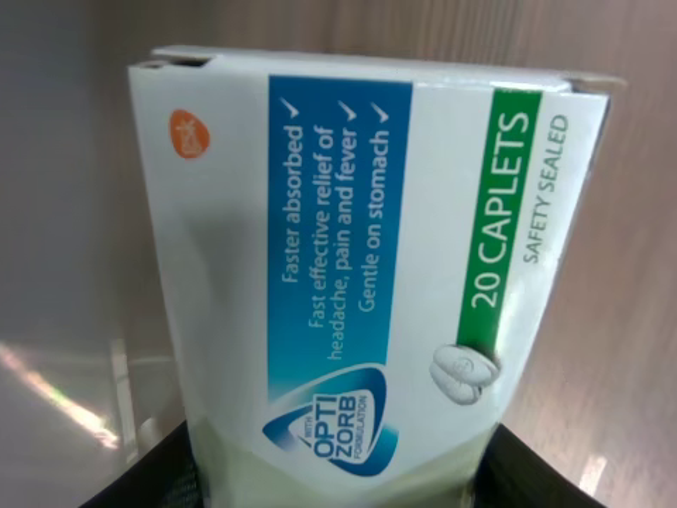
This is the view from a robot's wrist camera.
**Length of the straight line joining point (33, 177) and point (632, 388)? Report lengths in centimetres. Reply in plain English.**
The real-world distance between point (33, 177) and point (632, 388) is approximately 20.2 cm.

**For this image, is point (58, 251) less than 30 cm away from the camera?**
Yep.

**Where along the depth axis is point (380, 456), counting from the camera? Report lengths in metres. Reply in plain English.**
In this image, the depth of point (380, 456) is roughly 0.065 m.

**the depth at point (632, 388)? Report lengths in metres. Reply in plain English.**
The depth of point (632, 388) is 0.153 m.

